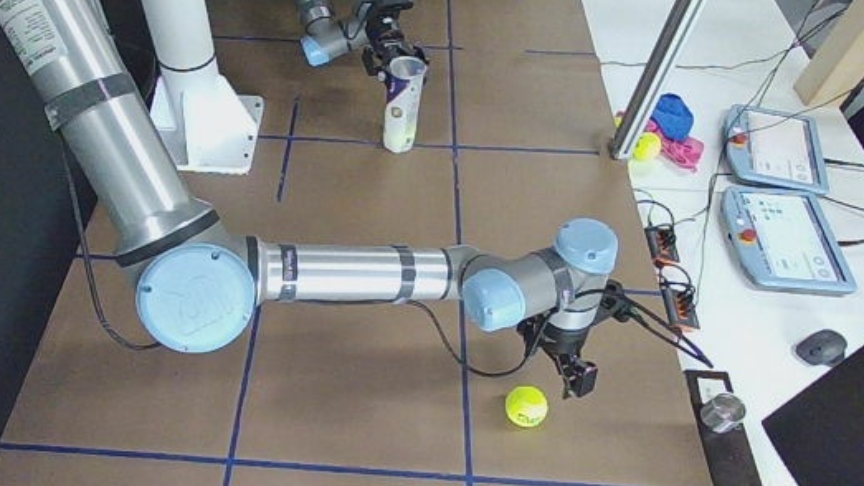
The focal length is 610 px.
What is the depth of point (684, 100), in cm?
172.2
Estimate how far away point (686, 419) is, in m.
1.07
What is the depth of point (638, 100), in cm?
132.9
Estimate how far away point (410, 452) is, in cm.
103.1
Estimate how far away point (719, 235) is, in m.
1.44
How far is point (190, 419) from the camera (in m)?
1.06
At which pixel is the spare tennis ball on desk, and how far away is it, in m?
(648, 147), 1.548 m
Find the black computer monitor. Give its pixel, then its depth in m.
(826, 433), 0.881 m
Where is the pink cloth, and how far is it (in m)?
(688, 152), 1.579 m
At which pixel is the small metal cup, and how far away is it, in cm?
(721, 412), 108.3 cm
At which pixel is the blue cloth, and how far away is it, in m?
(671, 113), 1.679 m
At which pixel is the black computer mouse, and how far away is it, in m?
(821, 347), 1.233 m
